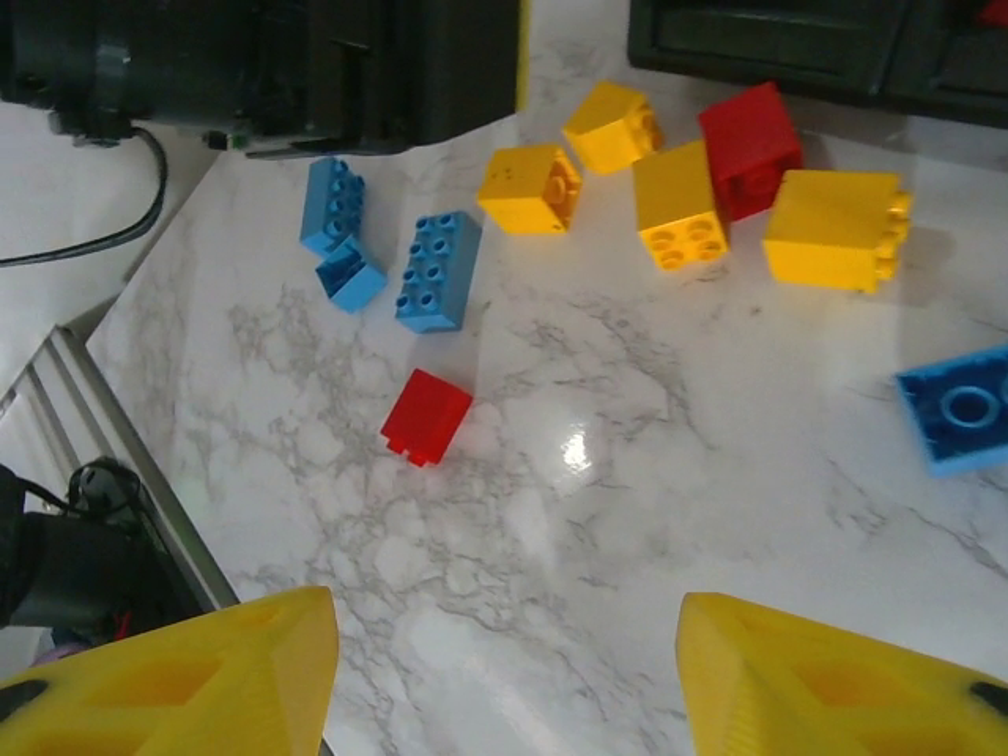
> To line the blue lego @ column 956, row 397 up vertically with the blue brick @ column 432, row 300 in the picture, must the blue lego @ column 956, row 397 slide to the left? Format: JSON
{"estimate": "yes"}
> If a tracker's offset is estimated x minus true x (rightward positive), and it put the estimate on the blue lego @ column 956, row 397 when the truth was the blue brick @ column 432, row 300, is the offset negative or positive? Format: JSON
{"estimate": "positive"}
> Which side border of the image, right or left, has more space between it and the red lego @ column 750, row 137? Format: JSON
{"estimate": "left"}
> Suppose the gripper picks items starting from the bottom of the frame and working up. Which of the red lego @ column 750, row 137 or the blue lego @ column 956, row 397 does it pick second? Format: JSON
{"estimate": "the red lego"}
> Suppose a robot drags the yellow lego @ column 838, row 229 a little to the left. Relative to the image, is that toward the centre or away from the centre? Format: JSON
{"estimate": "toward the centre"}
